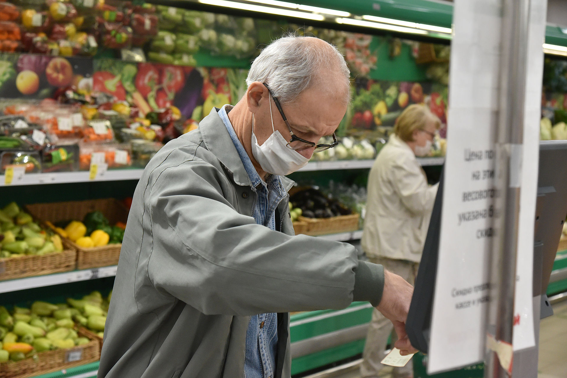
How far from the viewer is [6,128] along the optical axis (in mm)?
2648

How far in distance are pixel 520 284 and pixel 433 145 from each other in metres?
4.04

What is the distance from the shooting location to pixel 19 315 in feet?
9.63

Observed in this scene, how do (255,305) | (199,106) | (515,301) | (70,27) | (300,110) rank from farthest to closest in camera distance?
1. (199,106)
2. (70,27)
3. (300,110)
4. (255,305)
5. (515,301)

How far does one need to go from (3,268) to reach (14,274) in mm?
59

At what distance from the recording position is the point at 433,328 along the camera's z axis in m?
0.60

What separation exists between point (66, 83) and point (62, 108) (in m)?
0.27

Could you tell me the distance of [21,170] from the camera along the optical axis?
248 cm

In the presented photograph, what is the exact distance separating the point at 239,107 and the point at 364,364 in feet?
8.65

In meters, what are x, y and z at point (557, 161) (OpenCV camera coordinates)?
(0.52, -0.05, 0.96)

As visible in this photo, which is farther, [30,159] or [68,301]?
[68,301]

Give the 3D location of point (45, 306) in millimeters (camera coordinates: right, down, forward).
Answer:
(-1472, 727, 3111)

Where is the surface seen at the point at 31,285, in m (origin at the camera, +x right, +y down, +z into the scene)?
(-1.30, 0.50, 2.61)

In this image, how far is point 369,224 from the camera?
3.56 m

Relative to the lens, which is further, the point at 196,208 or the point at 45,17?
the point at 45,17

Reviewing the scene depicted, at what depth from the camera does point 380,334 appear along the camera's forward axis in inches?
136

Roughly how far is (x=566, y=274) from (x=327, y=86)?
17.0ft

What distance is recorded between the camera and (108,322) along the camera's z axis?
51.7 inches

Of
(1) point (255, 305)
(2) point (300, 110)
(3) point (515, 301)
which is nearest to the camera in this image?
(3) point (515, 301)

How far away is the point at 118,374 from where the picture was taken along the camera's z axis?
4.09 ft

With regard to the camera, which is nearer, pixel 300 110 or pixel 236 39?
pixel 300 110

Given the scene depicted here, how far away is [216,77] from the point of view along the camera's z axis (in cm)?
381

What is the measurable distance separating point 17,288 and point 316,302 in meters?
2.23
